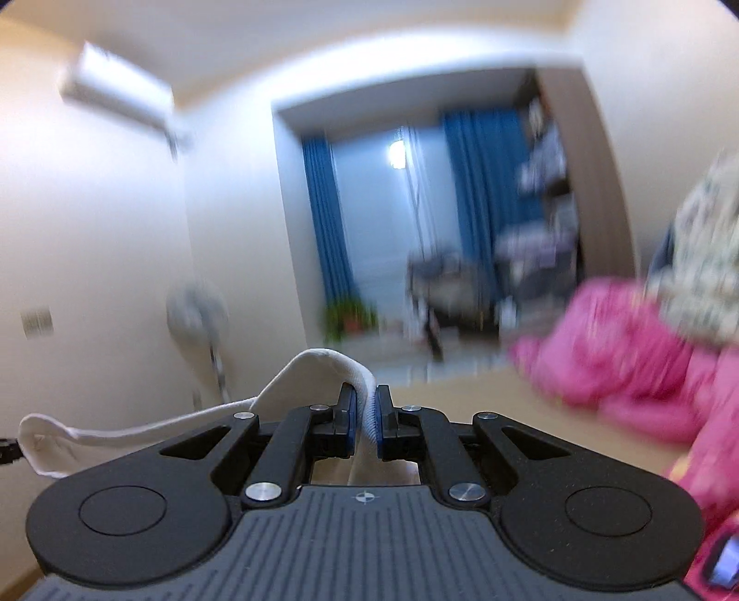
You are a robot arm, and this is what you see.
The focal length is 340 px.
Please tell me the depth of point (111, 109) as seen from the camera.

~142 cm.

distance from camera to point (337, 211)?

~275 cm.

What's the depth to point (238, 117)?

~211 cm.

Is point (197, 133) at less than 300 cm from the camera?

Yes.

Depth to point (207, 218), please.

~228 cm.

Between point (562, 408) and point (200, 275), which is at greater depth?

Point (200, 275).

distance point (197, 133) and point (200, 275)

~112 cm.

